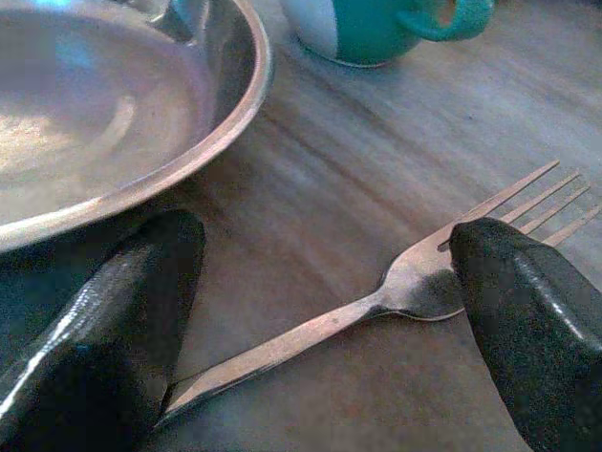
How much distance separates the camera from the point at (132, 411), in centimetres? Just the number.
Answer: 6.3
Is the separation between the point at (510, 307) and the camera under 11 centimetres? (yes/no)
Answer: Yes
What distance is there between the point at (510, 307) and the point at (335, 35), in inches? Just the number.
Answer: 5.3
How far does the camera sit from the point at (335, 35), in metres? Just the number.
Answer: 0.161
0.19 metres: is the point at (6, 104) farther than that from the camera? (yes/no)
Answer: No
